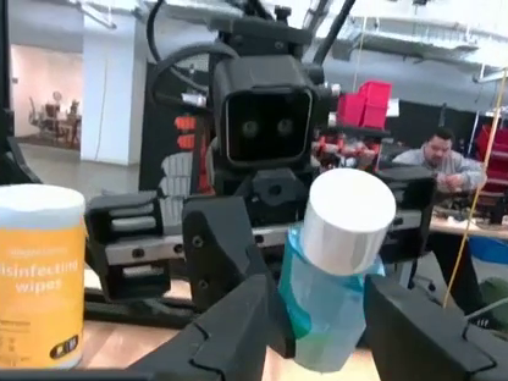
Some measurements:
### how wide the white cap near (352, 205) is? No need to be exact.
That'd be about 0.02 meters.

